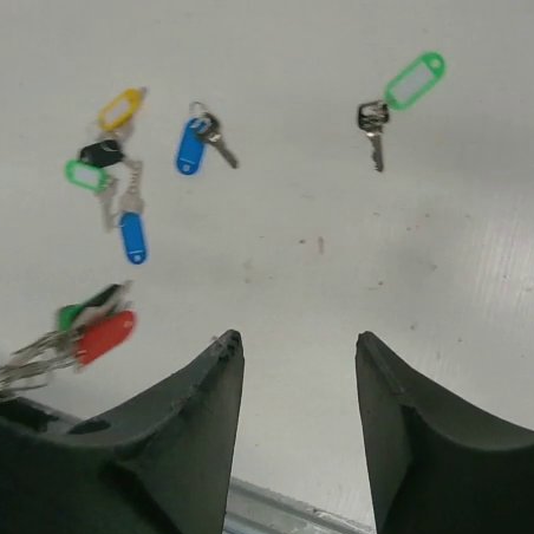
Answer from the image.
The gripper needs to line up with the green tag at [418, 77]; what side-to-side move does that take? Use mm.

Right 85mm.

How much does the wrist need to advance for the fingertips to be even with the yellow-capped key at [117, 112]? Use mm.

299mm.

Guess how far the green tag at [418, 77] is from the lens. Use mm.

336mm.

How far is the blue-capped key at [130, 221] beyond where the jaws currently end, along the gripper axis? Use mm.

233mm.

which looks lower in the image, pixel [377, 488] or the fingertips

Pixel [377, 488].

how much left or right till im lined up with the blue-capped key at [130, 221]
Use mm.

Left 159mm.

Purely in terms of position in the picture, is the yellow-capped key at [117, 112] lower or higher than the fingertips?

Higher.

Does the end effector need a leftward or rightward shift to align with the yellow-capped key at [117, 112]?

Left.

